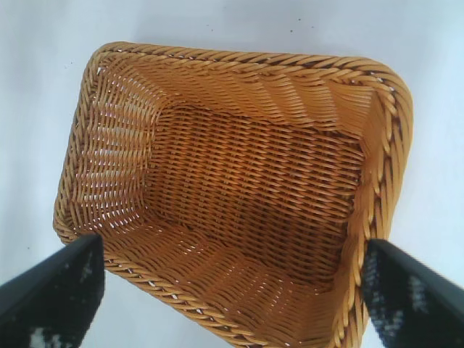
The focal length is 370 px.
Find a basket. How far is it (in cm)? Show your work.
Location: (246, 57)
Edges: (200, 324), (259, 53)
Apparent span = √((259 − 200)² + (324 − 53)²) = 277 px
Actual span ≈ 18.2 cm
Distance from the camera = focal length × actual span ÷ apparent span = 370 × 18.2 ÷ 277 = 24.3 cm
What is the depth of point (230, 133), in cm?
35.0
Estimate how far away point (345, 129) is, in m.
0.28
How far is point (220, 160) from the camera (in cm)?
35.0
